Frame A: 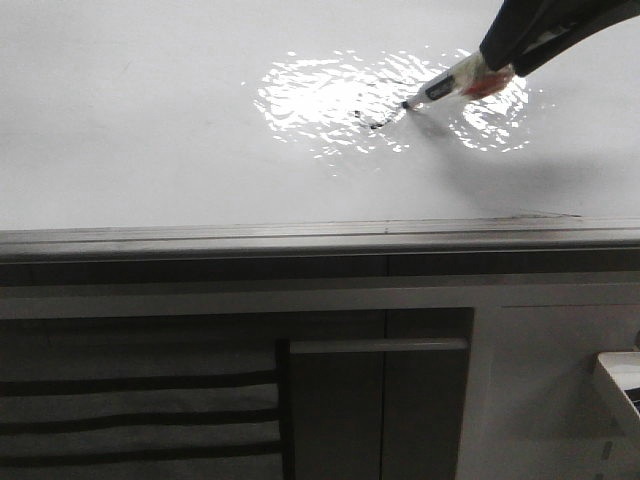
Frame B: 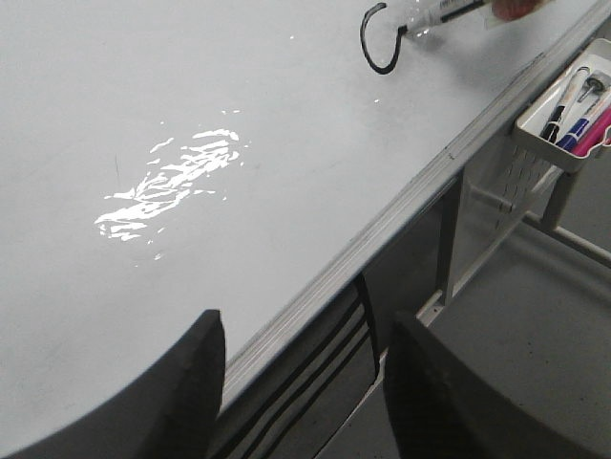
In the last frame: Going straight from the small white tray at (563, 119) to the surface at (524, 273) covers 72.5 cm.
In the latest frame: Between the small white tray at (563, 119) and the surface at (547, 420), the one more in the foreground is the small white tray at (563, 119).
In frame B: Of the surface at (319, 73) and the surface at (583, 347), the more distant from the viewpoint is the surface at (583, 347).
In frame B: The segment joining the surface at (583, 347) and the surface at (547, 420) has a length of 19.1 cm.
